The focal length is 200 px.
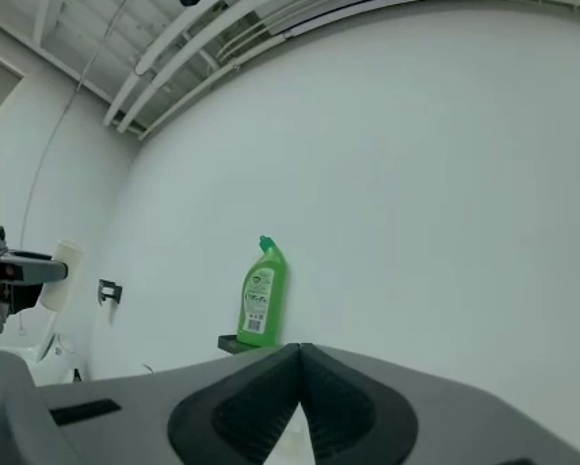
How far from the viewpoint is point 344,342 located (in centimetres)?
32.8

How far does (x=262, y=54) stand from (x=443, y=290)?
1.524 m

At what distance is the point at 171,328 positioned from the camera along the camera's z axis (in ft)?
1.960

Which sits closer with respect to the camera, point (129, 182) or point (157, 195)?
point (157, 195)

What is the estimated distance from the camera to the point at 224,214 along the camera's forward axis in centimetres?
63.7

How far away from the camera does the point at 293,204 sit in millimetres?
503

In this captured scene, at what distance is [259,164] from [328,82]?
0.396m

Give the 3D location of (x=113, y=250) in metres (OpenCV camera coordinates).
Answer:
(-1.316, 0.116, 1.264)

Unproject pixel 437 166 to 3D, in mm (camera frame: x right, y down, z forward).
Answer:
(293, -137, 348)

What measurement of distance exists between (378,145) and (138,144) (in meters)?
2.672

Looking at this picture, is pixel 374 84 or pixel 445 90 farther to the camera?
pixel 374 84

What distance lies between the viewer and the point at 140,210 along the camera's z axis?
3.771 feet

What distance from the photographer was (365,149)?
1.481 ft

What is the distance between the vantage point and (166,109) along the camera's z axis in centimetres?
188.3

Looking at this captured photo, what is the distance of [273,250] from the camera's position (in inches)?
17.31

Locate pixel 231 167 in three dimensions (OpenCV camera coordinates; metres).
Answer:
(-0.216, -0.238, 0.724)

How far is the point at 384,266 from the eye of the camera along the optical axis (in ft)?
1.118

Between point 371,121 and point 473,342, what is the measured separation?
1.727ft

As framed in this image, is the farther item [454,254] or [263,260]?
[263,260]

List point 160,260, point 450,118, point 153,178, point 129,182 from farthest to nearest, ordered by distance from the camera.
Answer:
point 129,182, point 153,178, point 160,260, point 450,118

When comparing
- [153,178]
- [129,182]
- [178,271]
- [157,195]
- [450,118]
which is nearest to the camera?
[450,118]

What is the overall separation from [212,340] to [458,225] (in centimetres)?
61.8

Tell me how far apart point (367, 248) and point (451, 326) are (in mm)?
197
